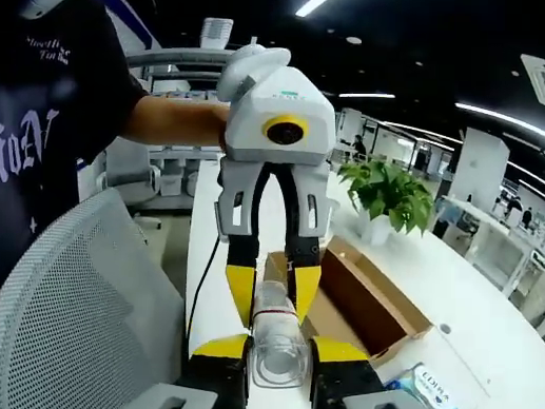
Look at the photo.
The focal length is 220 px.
### Between the point at (208, 320) and the leafy green potted plant seen at (390, 197), which is further from where the shot was taken?
leafy green potted plant seen at (390, 197)

### is the matt brown cardboard box seen at (358, 295) further away than 200 mm from cam
Yes.

### Work out how far the point at (285, 354) is from the camera's viewpoint. Use millimetres. Digits only.
82

### distance from camera to the point at (154, 78) (millimetres)? Digits only.
2829

### quick check: the point at (119, 366) or the point at (117, 302) closer to cam?
point at (119, 366)

### Any idea how far the leafy green potted plant seen at (390, 197) is from the matt brown cardboard box seen at (358, 295) (millimetres)? Digits only.
403

### I need to know if the point at (421, 184) is closer than 900 mm to the camera.
Yes.

### Estimate the camera's range to the point at (447, 318). Use millimetres. Digits only.
413

